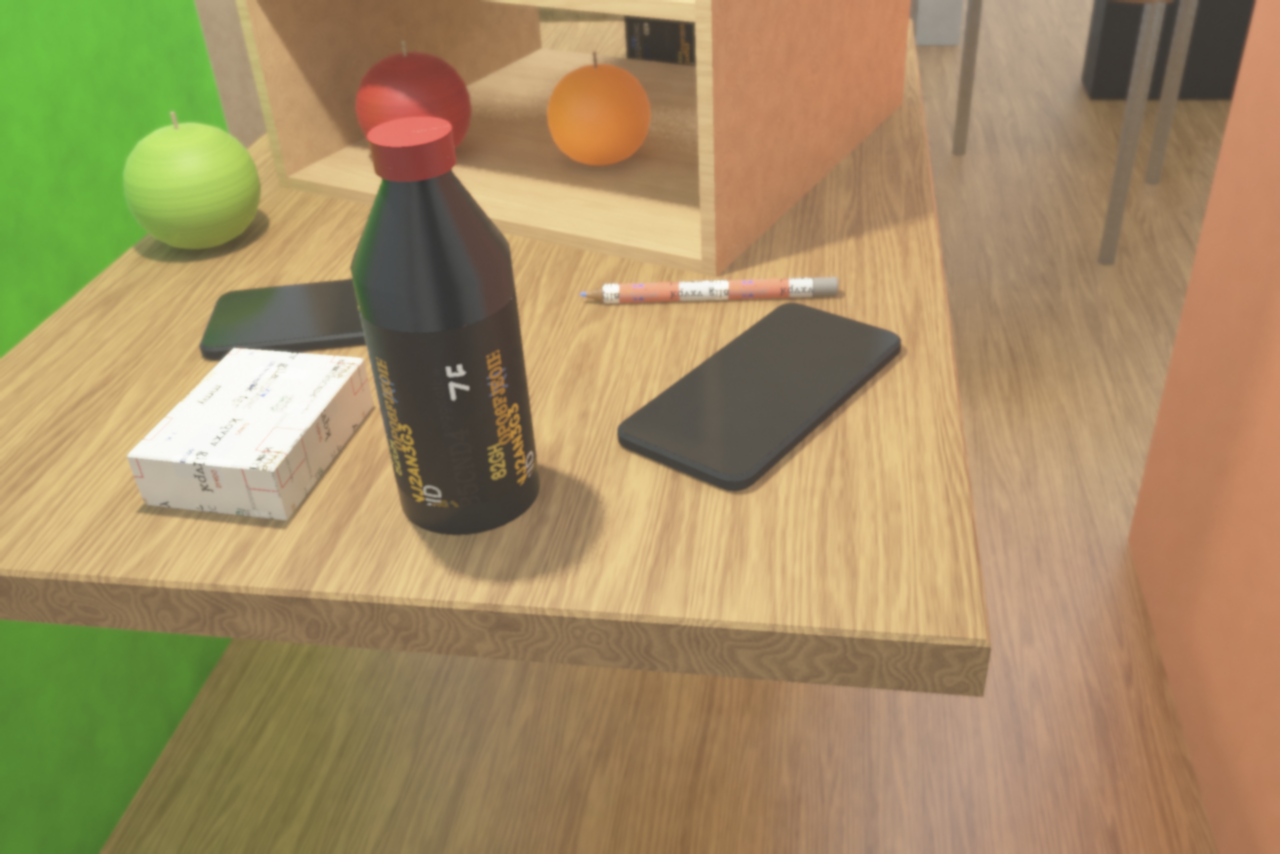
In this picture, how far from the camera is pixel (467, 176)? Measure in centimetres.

79 centimetres.

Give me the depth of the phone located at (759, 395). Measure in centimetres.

54 centimetres.

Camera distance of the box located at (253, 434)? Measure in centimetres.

50 centimetres.

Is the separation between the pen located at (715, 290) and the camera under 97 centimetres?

Yes.

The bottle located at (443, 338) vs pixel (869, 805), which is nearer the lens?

The bottle located at (443, 338).

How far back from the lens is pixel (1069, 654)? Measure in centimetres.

124 centimetres.

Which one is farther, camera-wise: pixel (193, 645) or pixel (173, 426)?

Pixel (193, 645).

